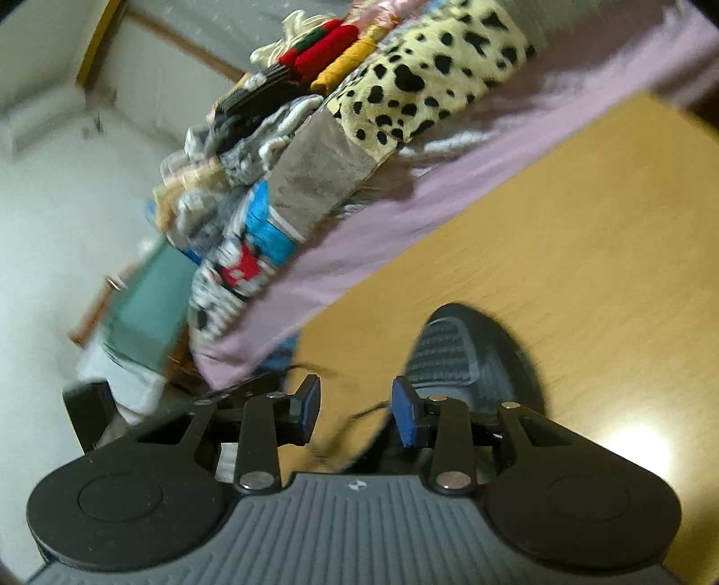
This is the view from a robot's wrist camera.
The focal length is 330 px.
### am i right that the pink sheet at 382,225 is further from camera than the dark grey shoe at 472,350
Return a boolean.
true

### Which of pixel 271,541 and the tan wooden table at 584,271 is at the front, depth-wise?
pixel 271,541

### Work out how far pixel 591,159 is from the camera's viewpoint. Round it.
26 centimeters

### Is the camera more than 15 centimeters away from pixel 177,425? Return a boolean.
false

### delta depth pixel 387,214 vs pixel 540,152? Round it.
13 centimeters

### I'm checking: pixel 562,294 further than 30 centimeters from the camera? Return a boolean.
false

